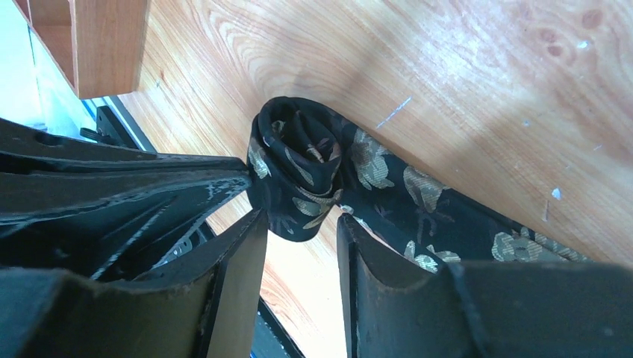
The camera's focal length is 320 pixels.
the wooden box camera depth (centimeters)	24.8
